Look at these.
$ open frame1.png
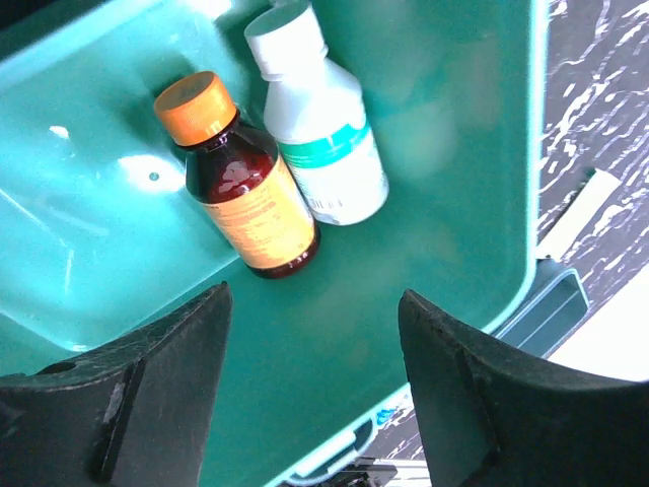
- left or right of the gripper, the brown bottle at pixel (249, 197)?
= left
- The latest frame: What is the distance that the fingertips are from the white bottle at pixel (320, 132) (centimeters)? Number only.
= 7.0
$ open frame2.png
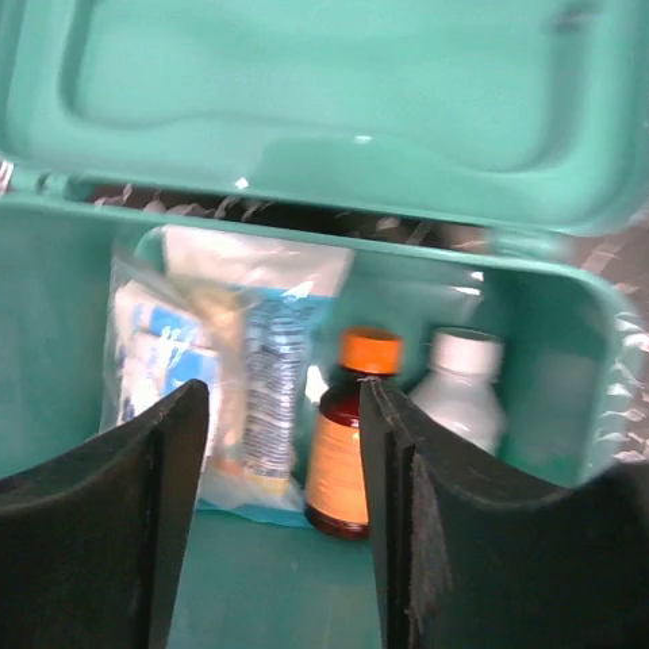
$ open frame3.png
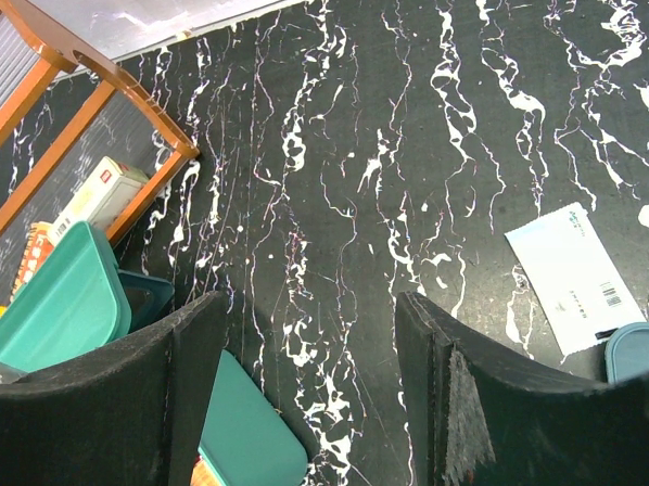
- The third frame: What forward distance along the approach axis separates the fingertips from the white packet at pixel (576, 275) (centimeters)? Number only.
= 10.3
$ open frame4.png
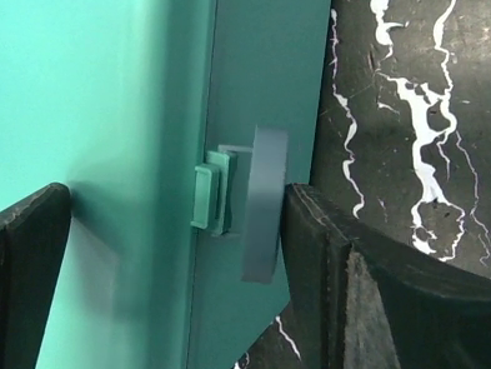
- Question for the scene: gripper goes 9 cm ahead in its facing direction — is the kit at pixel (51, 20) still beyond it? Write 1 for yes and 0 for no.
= 0
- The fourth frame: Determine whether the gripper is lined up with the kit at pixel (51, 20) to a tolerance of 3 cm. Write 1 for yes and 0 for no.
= 0
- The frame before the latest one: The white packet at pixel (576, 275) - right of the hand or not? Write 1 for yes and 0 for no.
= 1
